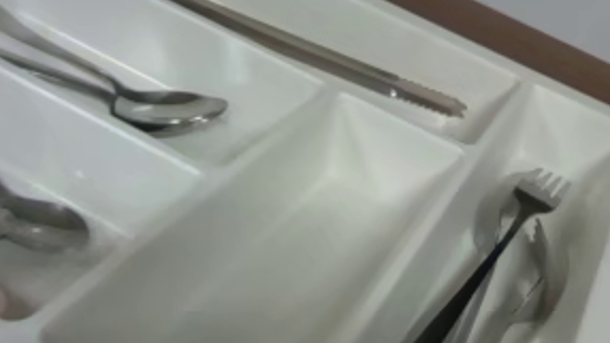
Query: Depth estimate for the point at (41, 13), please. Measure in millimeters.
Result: 453 millimeters
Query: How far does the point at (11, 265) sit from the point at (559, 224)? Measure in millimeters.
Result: 271 millimeters
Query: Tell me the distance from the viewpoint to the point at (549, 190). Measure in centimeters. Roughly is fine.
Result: 39 centimeters
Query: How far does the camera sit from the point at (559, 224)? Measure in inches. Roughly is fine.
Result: 15 inches
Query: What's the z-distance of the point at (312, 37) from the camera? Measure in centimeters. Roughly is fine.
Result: 48 centimeters
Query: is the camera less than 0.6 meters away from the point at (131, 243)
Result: yes
